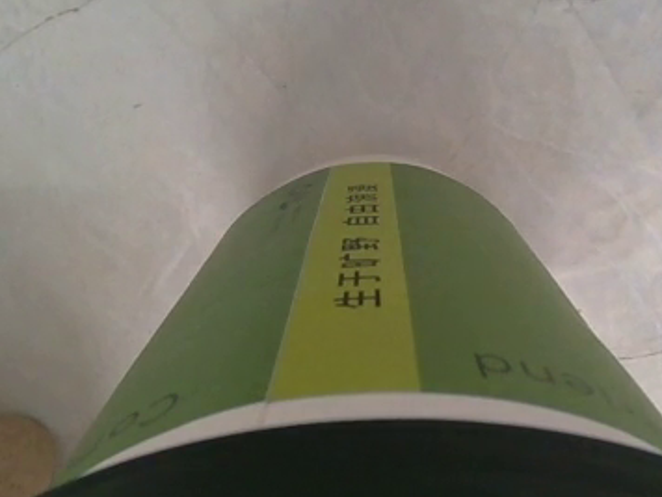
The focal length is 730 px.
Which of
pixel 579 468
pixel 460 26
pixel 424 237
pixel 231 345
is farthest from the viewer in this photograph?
pixel 460 26

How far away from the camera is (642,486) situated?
0.152ft

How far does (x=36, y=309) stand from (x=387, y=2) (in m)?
0.109

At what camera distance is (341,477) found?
0.046 meters

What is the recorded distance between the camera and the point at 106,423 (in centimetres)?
7.1

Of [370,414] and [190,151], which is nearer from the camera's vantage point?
[370,414]

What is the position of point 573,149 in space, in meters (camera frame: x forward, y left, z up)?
(0.154, -0.052, 0.021)

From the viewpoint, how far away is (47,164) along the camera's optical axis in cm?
16.4

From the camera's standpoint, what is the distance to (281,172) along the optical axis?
161 mm

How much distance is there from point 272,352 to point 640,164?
0.116 metres

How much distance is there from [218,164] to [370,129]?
0.112 ft

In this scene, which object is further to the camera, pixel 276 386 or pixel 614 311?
pixel 614 311

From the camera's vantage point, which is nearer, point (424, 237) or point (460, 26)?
point (424, 237)

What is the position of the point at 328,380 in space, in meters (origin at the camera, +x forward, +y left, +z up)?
(0.060, 0.000, -0.011)

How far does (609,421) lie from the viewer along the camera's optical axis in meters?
0.061

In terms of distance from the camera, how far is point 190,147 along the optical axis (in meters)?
0.160

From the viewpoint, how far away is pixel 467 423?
52 millimetres

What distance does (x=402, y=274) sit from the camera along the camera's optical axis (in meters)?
0.083

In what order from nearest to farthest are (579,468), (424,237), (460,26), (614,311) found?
(579,468), (424,237), (460,26), (614,311)

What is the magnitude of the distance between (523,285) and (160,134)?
9.7 cm

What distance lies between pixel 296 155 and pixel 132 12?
4.3 cm

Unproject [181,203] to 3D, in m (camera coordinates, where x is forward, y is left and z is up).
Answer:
(0.166, 0.033, 0.010)
